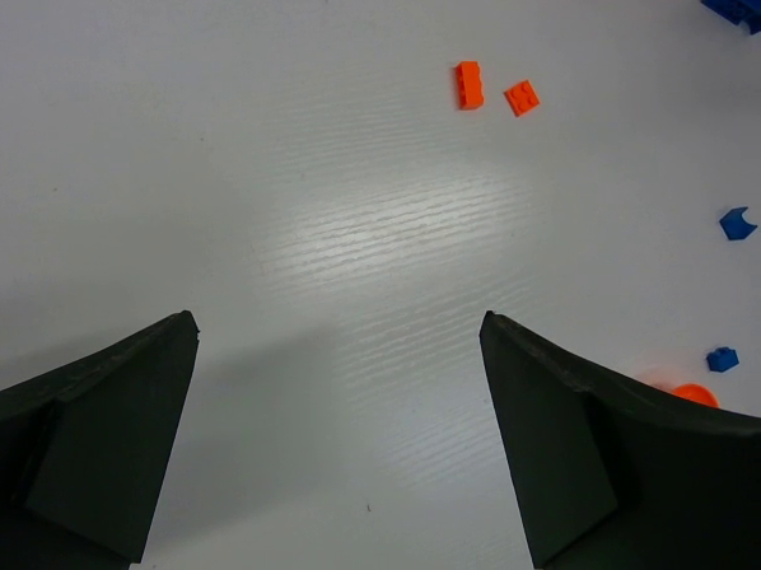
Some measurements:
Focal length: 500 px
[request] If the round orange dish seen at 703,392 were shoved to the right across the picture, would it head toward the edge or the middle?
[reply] the edge
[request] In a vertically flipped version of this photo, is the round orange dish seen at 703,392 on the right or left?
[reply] right
